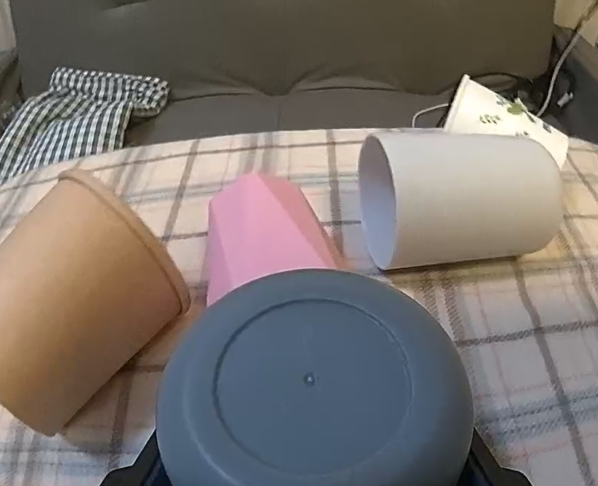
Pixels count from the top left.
<question>Estimate the distance from the camera to point column 381, row 97. Reply in plain English.</question>
<answer>Along the camera's viewing axis, point column 381, row 97 is 85.1 cm out.</answer>
<question>Estimate the distance from the camera to point column 106, row 14. Reply in plain English.</question>
<answer>Along the camera's viewing axis, point column 106, row 14 is 77.5 cm out.</answer>
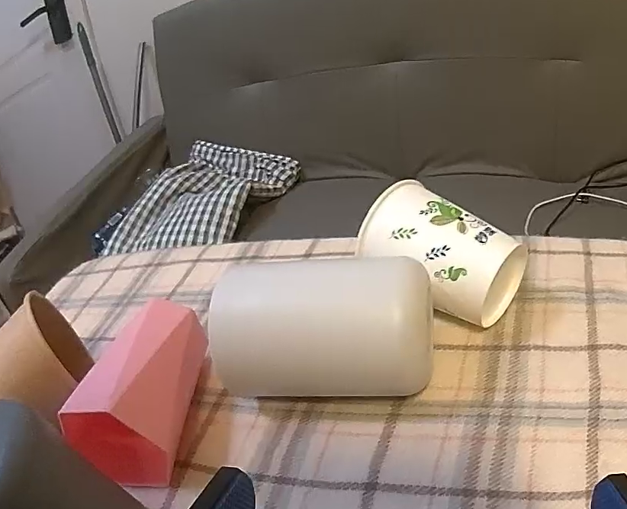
<question>Estimate the distance from the camera to point column 318, row 434. Reply in plain English.</question>
<answer>Along the camera's viewing axis, point column 318, row 434 is 22.6 cm out.</answer>
<question>Estimate the distance from the camera to point column 246, row 369. Reply in plain English.</question>
<answer>Along the camera's viewing axis, point column 246, row 369 is 22.3 cm out.</answer>
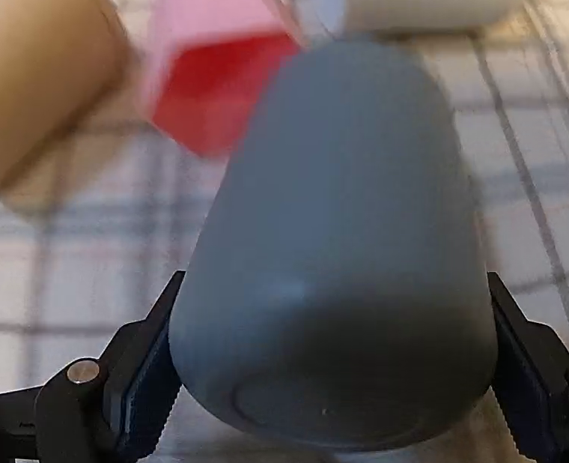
<question>Estimate the distance from the camera to point column 215, row 28. Reply in plain English.</question>
<answer>Along the camera's viewing axis, point column 215, row 28 is 14.1 cm out.</answer>
<question>Estimate the distance from the camera to point column 567, row 43. Reply in plain English.</question>
<answer>Along the camera's viewing axis, point column 567, row 43 is 23.0 cm out.</answer>
